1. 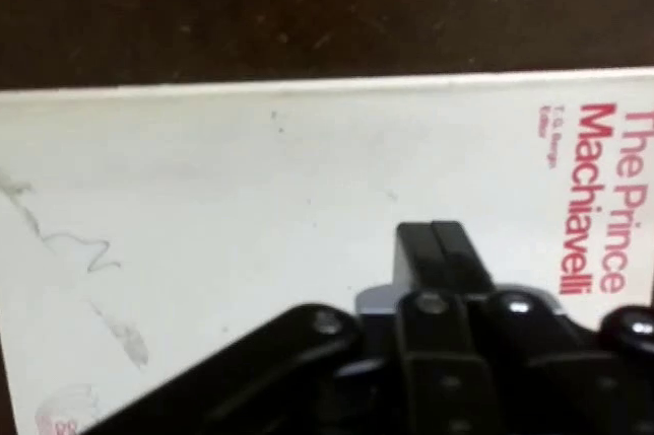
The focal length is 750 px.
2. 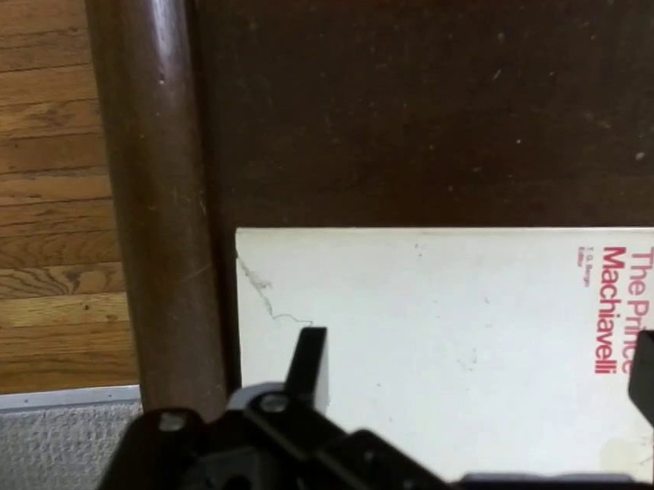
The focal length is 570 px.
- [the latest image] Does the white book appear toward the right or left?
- right
